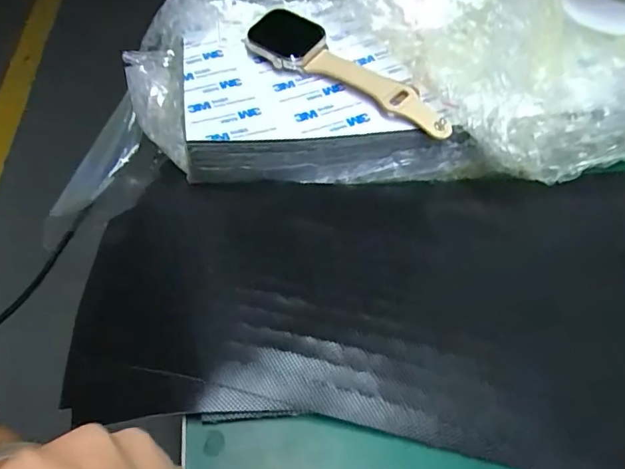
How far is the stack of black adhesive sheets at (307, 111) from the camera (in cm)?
29.8
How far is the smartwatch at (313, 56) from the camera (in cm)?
27.9
